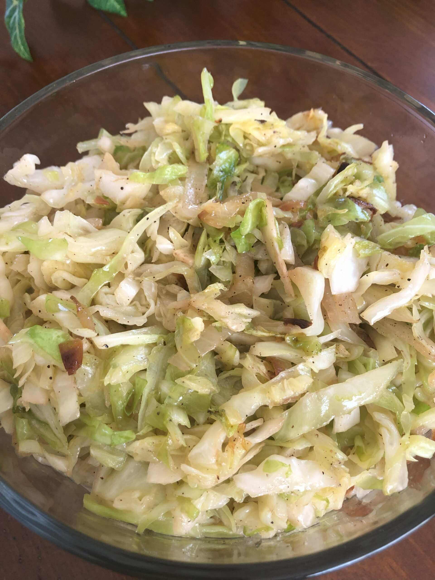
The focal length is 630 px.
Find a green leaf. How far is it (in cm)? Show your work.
Location: (43, 341)
Edge pixels: (15, 334), (58, 346)
Span in pixels = √((58 − 15)² + (346 − 334)²) = 45 px
Real span ≈ 2.2 cm
Distance = focal length × real span / span in pixels = 630 × 2.2 / 45 = 30.8 cm
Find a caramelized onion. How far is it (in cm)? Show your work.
Location: (72, 354)
Edge pixels: (71, 374), (72, 338)
Span in pixels = √((72 − 71)² + (374 − 338)²) = 36 px
Real span ≈ 1.8 cm
Distance = focal length × real span / span in pixels = 630 × 1.8 / 36 = 31.5 cm
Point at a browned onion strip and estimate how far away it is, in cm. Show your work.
Location: (223, 210)
Edge pixels: (200, 219), (252, 198)
Span in pixels = √((252 − 200)² + (219 − 198)²) = 56 px
Real span ≈ 3.0 cm
Distance = focal length × real span / span in pixels = 630 × 3.0 / 56 = 33.8 cm
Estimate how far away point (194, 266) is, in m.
0.338
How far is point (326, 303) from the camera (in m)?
0.331
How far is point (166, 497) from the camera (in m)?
0.321
